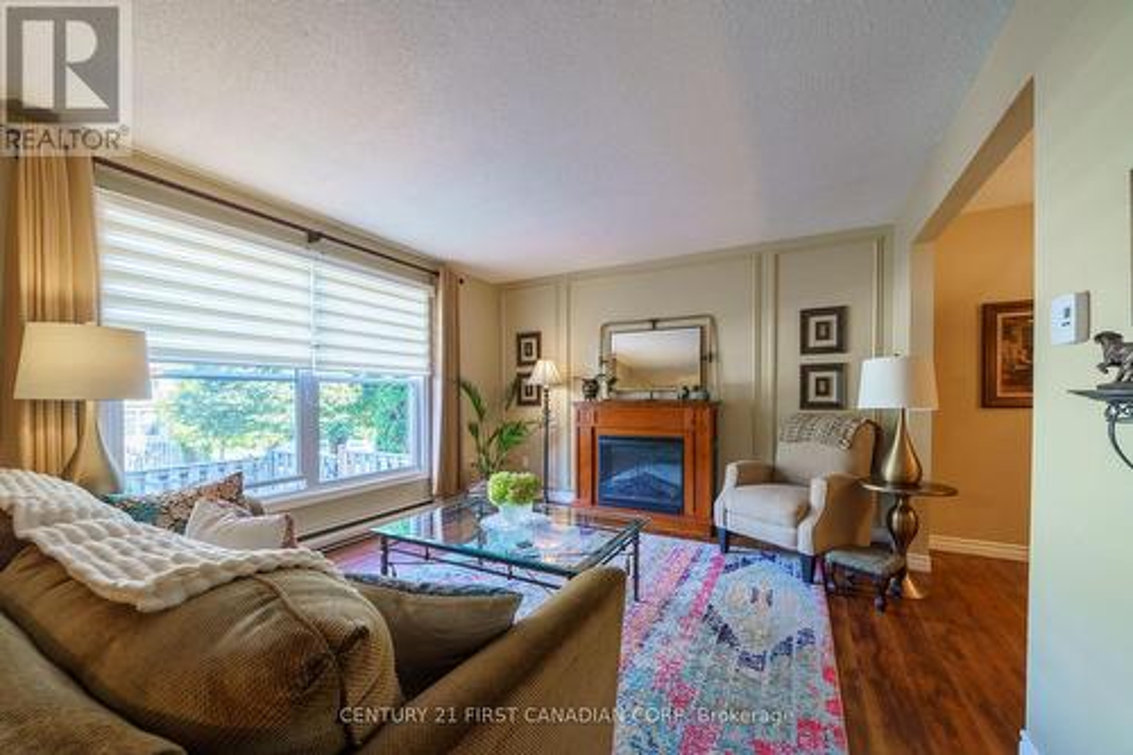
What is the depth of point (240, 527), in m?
1.43
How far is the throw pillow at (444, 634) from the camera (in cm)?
79.8
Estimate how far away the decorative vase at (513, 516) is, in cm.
240.2
